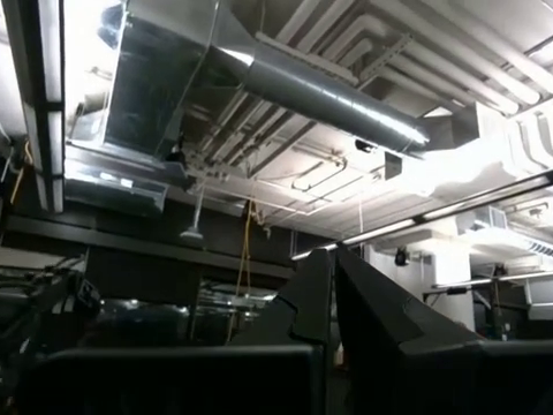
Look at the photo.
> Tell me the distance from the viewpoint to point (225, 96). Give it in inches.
The camera is separated from point (225, 96) by 114.3 inches.
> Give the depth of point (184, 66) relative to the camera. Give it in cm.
The range from the camera to point (184, 66) is 204.9 centimeters.
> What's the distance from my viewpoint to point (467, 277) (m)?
Point (467, 277) appears at a camera distance of 4.375 meters.
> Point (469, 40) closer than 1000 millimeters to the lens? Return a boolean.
False
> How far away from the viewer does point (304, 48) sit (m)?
Point (304, 48) sits 2.289 meters from the camera.
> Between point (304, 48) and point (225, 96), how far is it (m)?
Measured in 3D, the distance from point (225, 96) to point (304, 48) is 0.841 meters.
